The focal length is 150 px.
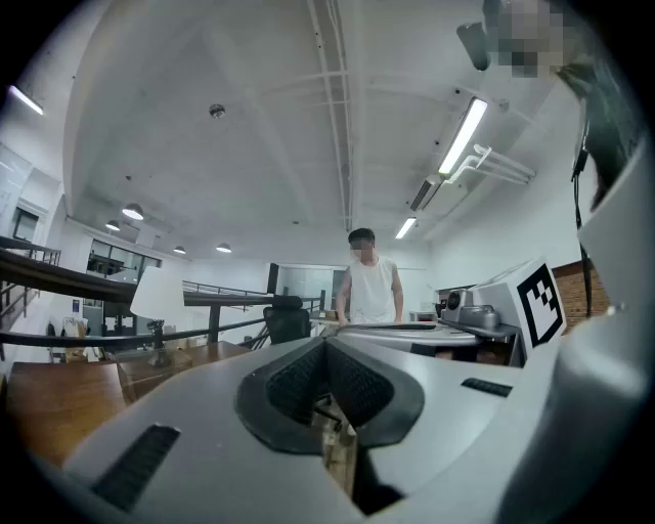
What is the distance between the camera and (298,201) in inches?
146.88

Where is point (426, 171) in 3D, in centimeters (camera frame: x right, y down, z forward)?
(187.4, -170.5, 233.1)

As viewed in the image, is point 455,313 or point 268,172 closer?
point 455,313

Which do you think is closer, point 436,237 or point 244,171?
point 244,171

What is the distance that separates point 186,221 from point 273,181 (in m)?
3.76

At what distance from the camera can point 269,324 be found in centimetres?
135.9

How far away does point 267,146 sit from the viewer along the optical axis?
85.86 inches

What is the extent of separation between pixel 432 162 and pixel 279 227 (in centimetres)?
454.6

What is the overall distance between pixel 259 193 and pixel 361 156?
2527 millimetres

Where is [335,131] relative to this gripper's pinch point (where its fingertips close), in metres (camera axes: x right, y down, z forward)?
(0.132, -1.932, 1.705)

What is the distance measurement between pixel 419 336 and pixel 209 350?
0.91 m

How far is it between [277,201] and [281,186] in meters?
0.58

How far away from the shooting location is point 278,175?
288.0cm

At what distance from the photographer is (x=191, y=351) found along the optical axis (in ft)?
1.74

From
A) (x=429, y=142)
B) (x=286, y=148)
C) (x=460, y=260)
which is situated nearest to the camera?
(x=429, y=142)

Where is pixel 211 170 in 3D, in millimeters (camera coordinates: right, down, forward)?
(-2402, -1957, 2538)

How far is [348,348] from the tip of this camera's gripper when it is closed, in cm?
2.5

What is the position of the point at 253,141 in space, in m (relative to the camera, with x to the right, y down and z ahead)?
(-1.202, -2.030, 2.057)

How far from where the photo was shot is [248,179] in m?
2.95

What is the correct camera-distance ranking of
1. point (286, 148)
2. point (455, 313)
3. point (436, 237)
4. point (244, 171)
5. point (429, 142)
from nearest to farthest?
point (455, 313) → point (429, 142) → point (286, 148) → point (244, 171) → point (436, 237)

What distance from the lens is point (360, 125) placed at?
1.68m

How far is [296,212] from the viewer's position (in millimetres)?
4243

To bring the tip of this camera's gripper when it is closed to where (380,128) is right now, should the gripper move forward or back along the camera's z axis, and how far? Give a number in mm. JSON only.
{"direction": "forward", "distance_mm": 1625}

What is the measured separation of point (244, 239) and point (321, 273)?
10.687ft

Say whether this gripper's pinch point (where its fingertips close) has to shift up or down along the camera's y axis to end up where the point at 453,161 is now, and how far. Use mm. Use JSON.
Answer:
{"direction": "up", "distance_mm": 1350}

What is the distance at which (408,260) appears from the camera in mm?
4779

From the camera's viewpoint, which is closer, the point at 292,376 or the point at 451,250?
the point at 292,376
